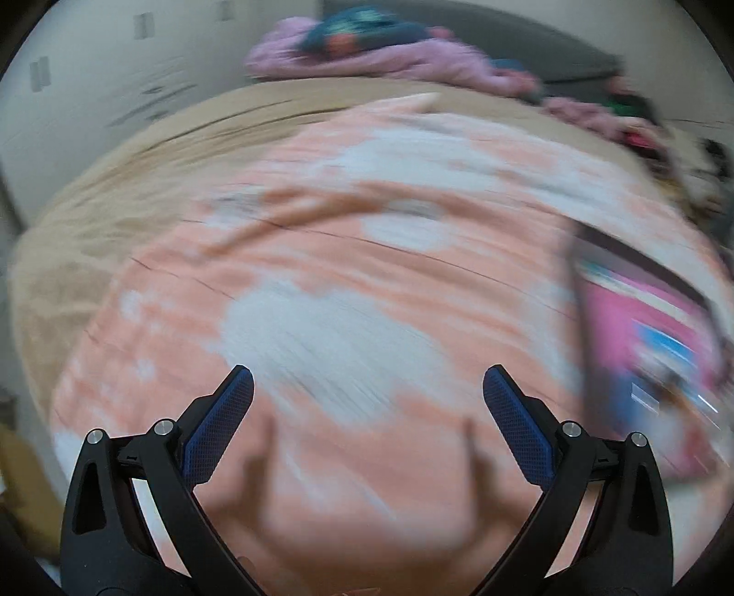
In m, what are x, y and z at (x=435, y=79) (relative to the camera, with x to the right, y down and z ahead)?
(0.316, -0.969, 0.993)

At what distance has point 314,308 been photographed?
0.18 m

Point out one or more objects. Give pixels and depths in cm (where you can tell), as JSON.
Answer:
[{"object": "peach-and-white blanket", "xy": [349, 284], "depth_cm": 19.8}, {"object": "pink box", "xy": [652, 339]}]

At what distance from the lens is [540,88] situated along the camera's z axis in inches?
36.29

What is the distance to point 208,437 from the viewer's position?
68 millimetres

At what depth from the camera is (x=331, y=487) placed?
0.11 meters

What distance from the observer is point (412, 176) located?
30.3cm

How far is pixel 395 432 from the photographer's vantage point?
0.13 m

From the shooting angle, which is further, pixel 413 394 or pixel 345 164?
pixel 345 164

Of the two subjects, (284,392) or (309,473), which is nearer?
(309,473)

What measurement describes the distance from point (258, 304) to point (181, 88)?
2.25 m

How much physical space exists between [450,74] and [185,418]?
4.670ft

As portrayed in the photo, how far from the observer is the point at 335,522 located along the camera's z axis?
0.10 metres

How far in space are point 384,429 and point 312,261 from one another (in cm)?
13.3

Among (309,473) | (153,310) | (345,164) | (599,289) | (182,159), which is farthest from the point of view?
(182,159)

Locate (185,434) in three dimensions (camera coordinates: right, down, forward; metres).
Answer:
(-0.052, 0.041, 0.062)

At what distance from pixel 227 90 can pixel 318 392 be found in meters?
2.58

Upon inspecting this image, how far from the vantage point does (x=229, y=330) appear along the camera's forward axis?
166 millimetres
